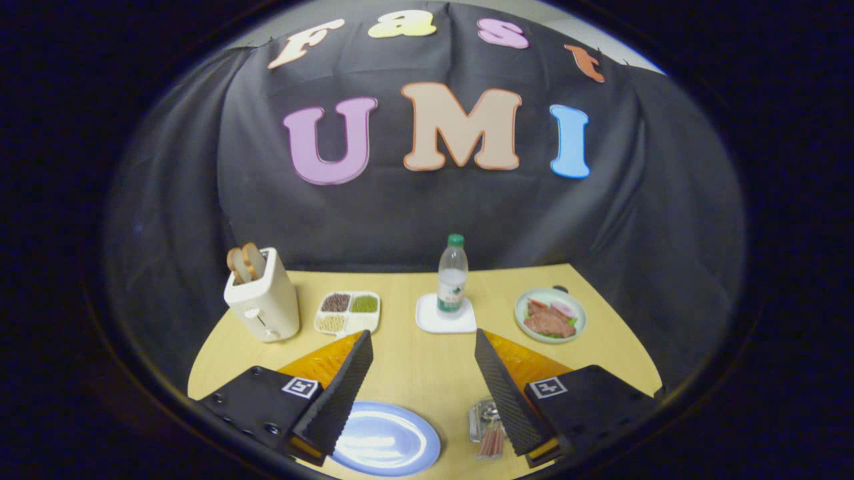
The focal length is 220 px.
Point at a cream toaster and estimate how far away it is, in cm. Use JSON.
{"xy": [261, 303], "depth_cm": 30.5}
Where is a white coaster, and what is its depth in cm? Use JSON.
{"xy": [444, 325], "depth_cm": 45.7}
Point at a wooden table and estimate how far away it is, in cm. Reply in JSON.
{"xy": [427, 373], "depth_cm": 34.1}
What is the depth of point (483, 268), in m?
0.732
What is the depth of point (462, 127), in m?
0.496
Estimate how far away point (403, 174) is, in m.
0.565
